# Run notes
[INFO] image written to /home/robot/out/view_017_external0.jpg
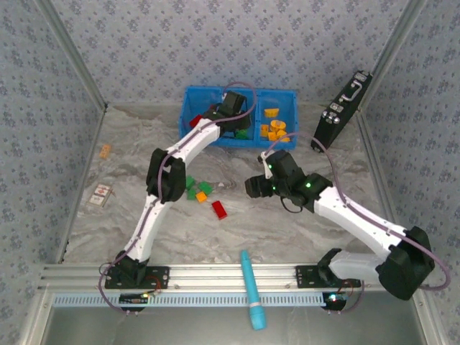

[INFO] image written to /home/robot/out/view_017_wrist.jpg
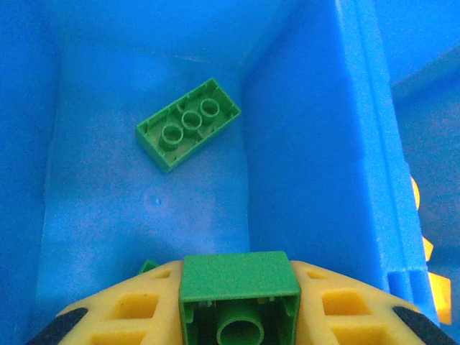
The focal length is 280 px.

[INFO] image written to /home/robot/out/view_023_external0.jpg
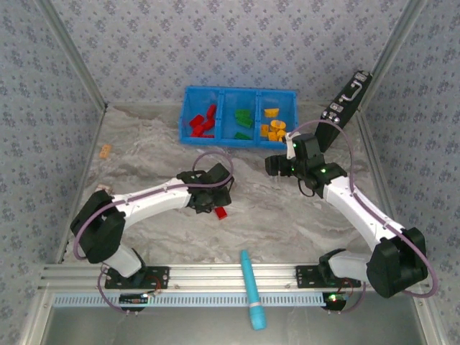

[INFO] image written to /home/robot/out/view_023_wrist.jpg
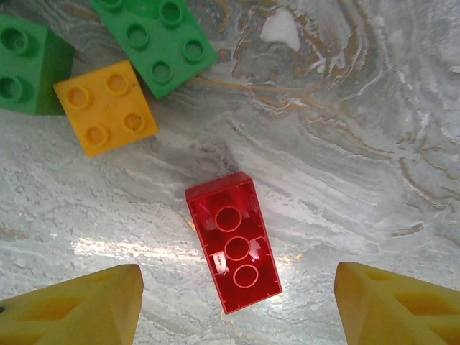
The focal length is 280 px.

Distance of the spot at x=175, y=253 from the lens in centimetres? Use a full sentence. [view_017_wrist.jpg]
The depth of the spot at x=175, y=253 is 17.8 cm.
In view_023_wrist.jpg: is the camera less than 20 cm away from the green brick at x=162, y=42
yes
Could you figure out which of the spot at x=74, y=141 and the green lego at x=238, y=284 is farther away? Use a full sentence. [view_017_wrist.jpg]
Comparing how far the spot at x=74, y=141 and the green lego at x=238, y=284 are from the camera, the farther is the spot at x=74, y=141.
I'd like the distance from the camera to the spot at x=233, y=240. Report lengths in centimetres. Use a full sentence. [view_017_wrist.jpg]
The estimated depth of the spot at x=233, y=240 from the camera is 19.2 cm.
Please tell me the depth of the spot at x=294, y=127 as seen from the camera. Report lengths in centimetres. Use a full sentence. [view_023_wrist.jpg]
The spot at x=294, y=127 lies at roughly 15.4 cm from the camera.
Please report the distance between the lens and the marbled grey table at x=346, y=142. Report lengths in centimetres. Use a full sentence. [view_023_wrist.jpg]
Seen from the camera, the marbled grey table at x=346, y=142 lies at a depth of 16.2 cm.
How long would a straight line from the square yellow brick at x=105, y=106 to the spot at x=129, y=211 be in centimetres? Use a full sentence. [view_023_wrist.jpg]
In the real scene, the square yellow brick at x=105, y=106 and the spot at x=129, y=211 are separated by 5.5 cm, point to point.
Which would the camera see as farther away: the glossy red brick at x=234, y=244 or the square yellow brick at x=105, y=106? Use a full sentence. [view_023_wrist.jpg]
Between the glossy red brick at x=234, y=244 and the square yellow brick at x=105, y=106, the one lying at greater depth is the glossy red brick.
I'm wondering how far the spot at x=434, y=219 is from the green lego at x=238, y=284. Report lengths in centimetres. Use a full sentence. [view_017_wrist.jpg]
Measured in 3D, the distance from the green lego at x=238, y=284 to the spot at x=434, y=219 is 22.9 cm.
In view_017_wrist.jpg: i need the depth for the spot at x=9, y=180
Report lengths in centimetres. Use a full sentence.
The range from the camera to the spot at x=9, y=180 is 11.9 cm.
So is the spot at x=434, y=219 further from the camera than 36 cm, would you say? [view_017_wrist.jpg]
no
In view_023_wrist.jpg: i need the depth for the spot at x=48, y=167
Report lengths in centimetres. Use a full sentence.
The z-distance from the camera to the spot at x=48, y=167 is 13.2 cm.
